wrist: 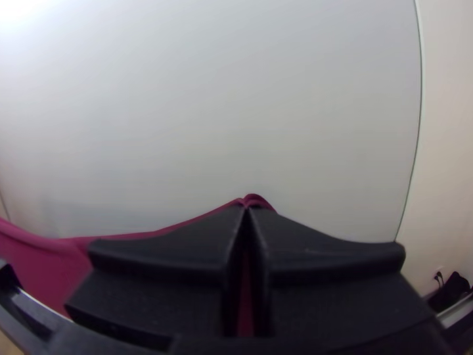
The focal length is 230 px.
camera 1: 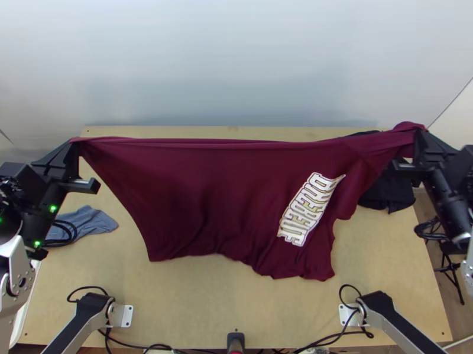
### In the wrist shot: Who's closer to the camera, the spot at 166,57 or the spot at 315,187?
the spot at 166,57

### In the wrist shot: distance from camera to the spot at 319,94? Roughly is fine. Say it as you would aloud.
five hundred nineteen millimetres

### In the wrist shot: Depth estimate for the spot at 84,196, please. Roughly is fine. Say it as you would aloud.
six hundred forty-two millimetres

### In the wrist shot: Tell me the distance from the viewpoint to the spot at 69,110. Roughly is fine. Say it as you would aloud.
five hundred thirty-five millimetres

